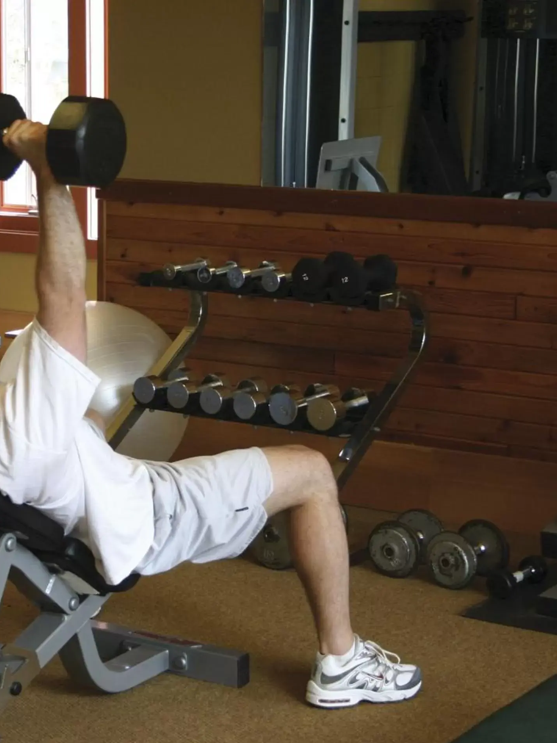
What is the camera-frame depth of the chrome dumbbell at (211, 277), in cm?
377.7
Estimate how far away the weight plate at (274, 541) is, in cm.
358.4
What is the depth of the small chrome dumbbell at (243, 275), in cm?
371.3
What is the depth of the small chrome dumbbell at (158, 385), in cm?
376.4
